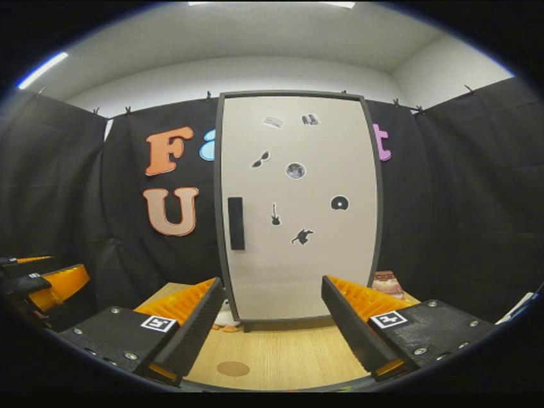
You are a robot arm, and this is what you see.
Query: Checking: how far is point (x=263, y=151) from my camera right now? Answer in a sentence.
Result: That's 43.3 centimetres.
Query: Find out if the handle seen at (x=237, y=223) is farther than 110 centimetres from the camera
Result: no
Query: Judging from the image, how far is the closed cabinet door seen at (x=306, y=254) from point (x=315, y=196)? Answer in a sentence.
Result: My estimate is 15.7 centimetres.
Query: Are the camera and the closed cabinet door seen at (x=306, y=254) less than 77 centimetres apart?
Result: yes
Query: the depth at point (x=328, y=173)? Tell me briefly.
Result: Around 43.3 centimetres.
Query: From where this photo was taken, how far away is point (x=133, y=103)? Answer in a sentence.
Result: I'd estimate 74.5 centimetres.
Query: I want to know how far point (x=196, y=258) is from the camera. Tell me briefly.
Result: Somewhere near 96.8 centimetres.
